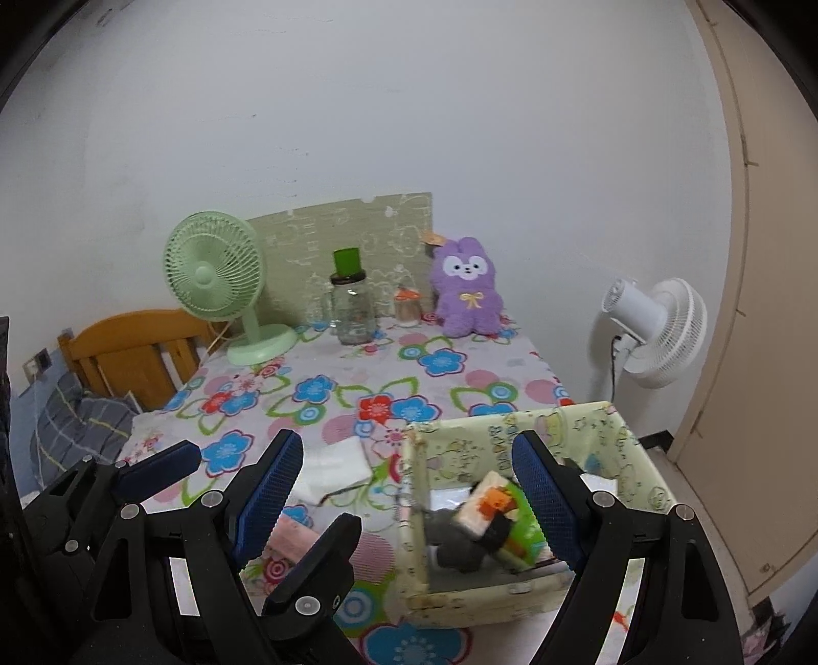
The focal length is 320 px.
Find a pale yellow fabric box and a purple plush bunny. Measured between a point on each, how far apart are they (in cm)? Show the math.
Pale yellow fabric box: pixel (444, 453), depth ≈ 26.6 cm
Purple plush bunny: pixel (470, 303), depth ≈ 59.1 cm
Difference in the image plane ≈ 20.1 cm
Depth difference = 59.1 − 26.6 = 32.5 cm
Total distance = √(difference in the image plane² + depth difference²) = √(20.1² + 32.5²) = 38.2 cm
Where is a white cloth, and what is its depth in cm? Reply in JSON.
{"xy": [336, 467], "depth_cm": 31.4}
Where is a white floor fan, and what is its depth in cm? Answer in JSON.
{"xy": [663, 324], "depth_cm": 54.7}
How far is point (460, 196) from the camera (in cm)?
62.7
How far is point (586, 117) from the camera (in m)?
0.513
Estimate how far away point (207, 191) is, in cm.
58.5
